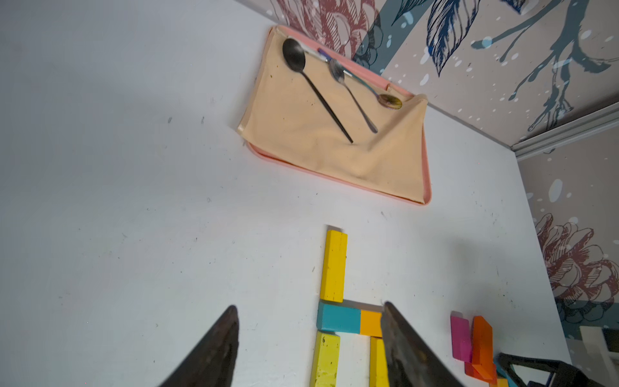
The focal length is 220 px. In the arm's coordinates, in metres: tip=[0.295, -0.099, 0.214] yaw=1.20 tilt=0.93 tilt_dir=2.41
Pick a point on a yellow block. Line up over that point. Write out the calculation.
Yellow block: at (334, 265)
Spot straight below the gripper: (238, 292)
Offset right in the picture ≈ 0.126 m
Offset up in the picture ≈ 0.031 m
Picture right, in the arm's axes = (cos(yaw), sin(yaw)) = (cos(1.20), sin(1.20)) = (0.362, 0.932)
Picture up, in the arm's axes = (-sin(yaw), cos(yaw)) = (-0.932, 0.362)
Move = offset right × picture right + offset up × picture up = 0.126 × (0.362, 0.932) + 0.031 × (-0.932, 0.362) = (0.017, 0.129) m
Goal = tip + move = (0.295, -0.099) + (0.017, 0.129) = (0.312, 0.030) m
Length of the move = √(0.017² + 0.129²) = 0.130 m
Lined up to begin with (within 0.02 m)? 0.130 ≥ 0.02, so no
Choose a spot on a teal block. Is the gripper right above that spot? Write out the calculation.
Teal block: at (338, 319)
Spot straight below the gripper: (238, 292)
Offset right in the picture ≈ 0.131 m
Offset up in the picture ≈ -0.033 m
Picture right, in the arm's axes = (cos(yaw), sin(yaw)) = (cos(1.20), sin(1.20)) = (0.362, 0.932)
Picture up, in the arm's axes = (-sin(yaw), cos(yaw)) = (-0.932, 0.362)
Move = offset right × picture right + offset up × picture up = 0.131 × (0.362, 0.932) + (-0.033) × (-0.932, 0.362) = (0.078, 0.110) m
Goal = tip + move = (0.295, -0.099) + (0.078, 0.110) = (0.373, 0.011) m
Length of the move = √(0.078² + 0.110²) = 0.135 m
Lined up (within 0.02 m)? 0.135 ≥ 0.02, so no
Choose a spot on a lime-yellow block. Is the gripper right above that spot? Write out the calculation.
Lime-yellow block: at (377, 359)
Spot straight below the gripper: (238, 292)
Offset right in the picture ≈ 0.190 m
Offset up in the picture ≈ -0.082 m
Picture right, in the arm's axes = (cos(yaw), sin(yaw)) = (cos(1.20), sin(1.20)) = (0.362, 0.932)
Picture up, in the arm's axes = (-sin(yaw), cos(yaw)) = (-0.932, 0.362)
Move = offset right × picture right + offset up × picture up = 0.190 × (0.362, 0.932) + (-0.082) × (-0.932, 0.362) = (0.145, 0.147) m
Goal = tip + move = (0.295, -0.099) + (0.145, 0.147) = (0.440, 0.048) m
Length of the move = √(0.145² + 0.147²) = 0.206 m
Lined up (within 0.02 m)? 0.206 ≥ 0.02, so no
